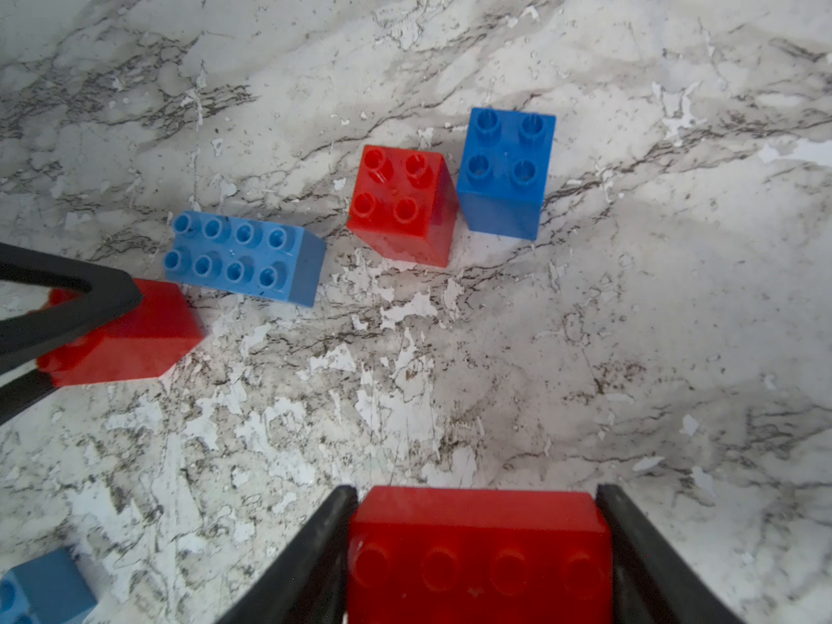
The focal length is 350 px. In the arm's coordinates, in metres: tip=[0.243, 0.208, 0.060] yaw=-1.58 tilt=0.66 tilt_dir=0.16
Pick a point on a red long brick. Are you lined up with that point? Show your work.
Red long brick: at (479, 546)
Going straight down, the gripper lands at: (470, 510)
Gap right in the picture ≈ 0.006 m
Gap up in the picture ≈ 0.004 m
Picture right, in the arm's axes = (cos(yaw), sin(yaw)) = (cos(-1.58), sin(-1.58)) = (-0.009, -1.000)
Picture up, in the arm's axes = (-sin(yaw), cos(yaw)) = (1.000, -0.009)
Move = gap right * picture right + gap up * picture up = 0.006 * (-0.009, -1.000) + 0.004 * (1.000, -0.009) = (0.004, -0.006) m
Target = tip + move = (0.243, 0.208) + (0.004, -0.006) = (0.247, 0.202) m
Length of the move = sqrt(0.004^2 + (-0.006)^2) = 0.007 m
Lined up (within 0.02 m)? 0.007 < 0.02, so yes
